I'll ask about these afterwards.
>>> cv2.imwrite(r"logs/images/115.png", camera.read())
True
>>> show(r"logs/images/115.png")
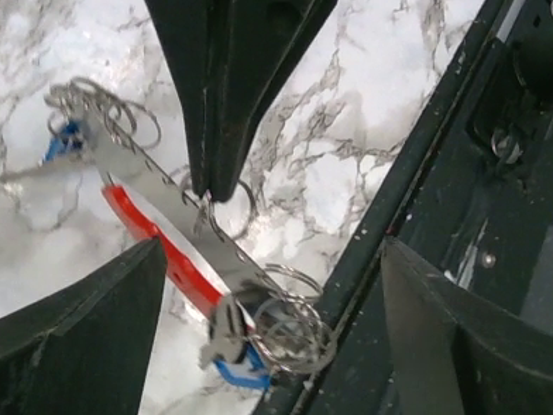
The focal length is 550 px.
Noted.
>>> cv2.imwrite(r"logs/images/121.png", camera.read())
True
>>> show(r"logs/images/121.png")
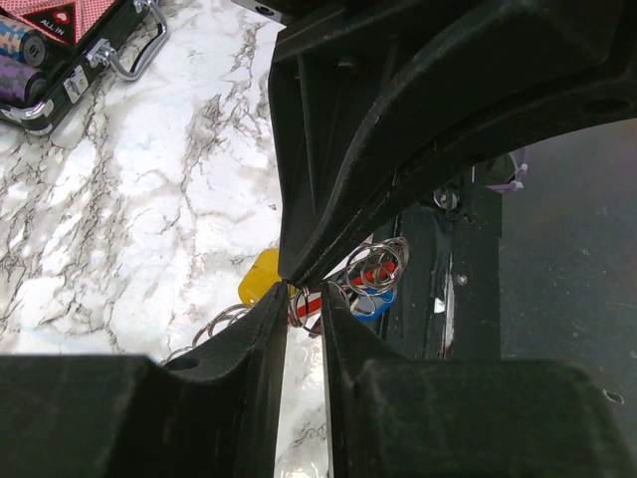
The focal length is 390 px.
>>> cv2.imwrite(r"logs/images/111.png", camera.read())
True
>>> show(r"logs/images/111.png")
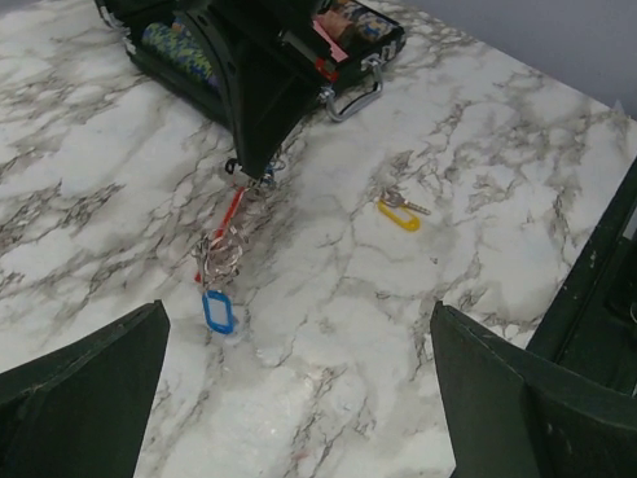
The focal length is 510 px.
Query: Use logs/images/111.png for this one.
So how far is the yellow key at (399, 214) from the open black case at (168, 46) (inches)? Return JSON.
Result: {"result_in": 12.3}
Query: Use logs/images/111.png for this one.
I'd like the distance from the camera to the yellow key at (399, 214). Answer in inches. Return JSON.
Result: {"result_in": 20.0}
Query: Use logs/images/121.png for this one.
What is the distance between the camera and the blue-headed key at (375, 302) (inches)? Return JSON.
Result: {"result_in": 7.9}
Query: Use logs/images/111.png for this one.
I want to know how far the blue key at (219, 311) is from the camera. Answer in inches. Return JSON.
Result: {"result_in": 16.0}
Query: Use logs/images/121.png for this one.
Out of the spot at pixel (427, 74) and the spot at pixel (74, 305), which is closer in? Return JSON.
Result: {"result": "spot at pixel (427, 74)"}
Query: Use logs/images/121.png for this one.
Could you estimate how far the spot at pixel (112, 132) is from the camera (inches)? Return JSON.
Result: {"result_in": 15.1}
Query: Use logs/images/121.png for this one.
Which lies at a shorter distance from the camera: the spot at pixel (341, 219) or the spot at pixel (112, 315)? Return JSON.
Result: {"result": "spot at pixel (341, 219)"}
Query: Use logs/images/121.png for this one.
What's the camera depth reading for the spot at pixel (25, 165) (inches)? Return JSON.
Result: {"result_in": 13.6}
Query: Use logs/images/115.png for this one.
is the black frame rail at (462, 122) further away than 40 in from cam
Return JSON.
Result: {"result": false}
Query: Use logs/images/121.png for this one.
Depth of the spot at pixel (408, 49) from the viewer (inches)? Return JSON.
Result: {"result_in": 3.4}
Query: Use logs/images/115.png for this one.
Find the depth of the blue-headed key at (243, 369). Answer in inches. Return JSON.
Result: {"result_in": 8.1}
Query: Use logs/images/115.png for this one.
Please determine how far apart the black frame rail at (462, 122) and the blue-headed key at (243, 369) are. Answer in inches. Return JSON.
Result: {"result_in": 12.3}
